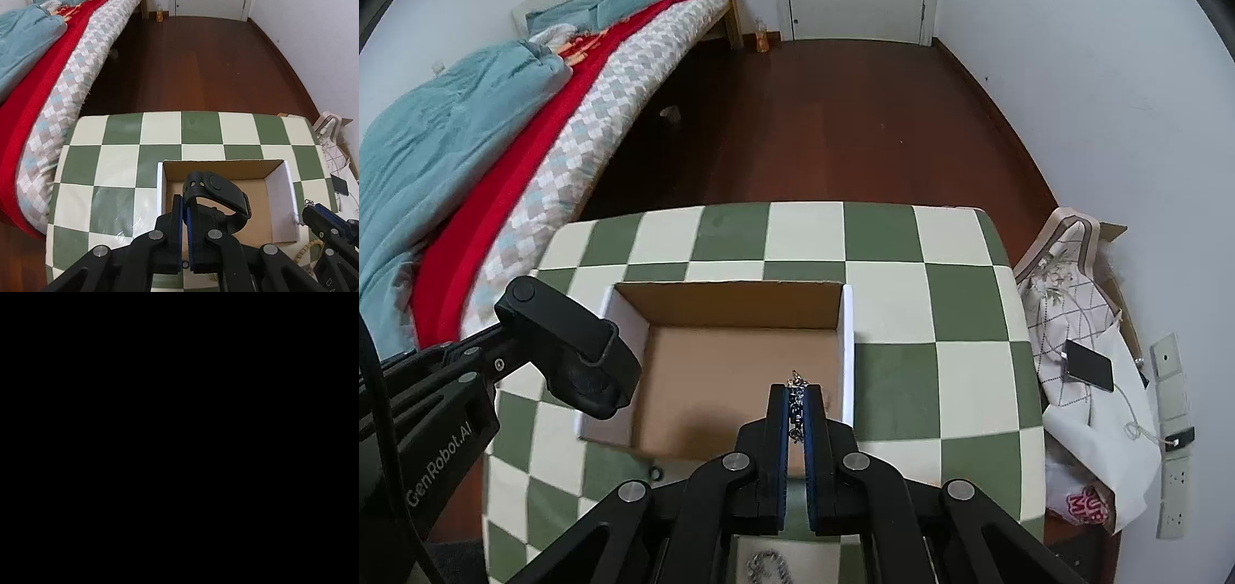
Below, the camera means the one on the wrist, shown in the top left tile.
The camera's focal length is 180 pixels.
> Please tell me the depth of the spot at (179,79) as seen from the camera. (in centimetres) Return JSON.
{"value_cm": 107.0}
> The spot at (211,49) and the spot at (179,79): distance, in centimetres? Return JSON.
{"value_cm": 48.9}
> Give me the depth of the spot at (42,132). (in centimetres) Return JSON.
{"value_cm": 31.5}
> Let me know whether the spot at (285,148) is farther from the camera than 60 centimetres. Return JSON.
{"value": false}
